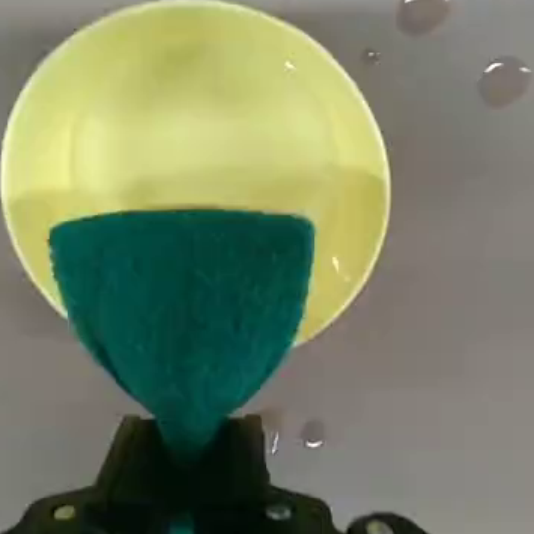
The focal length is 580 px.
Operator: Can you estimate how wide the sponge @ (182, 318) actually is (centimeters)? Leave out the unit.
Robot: 4.9
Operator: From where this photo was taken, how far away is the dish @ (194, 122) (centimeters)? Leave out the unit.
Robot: 20.8
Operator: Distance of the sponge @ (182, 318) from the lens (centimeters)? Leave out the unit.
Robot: 12.6
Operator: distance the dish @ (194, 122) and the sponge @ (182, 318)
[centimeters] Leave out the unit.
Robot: 10.3
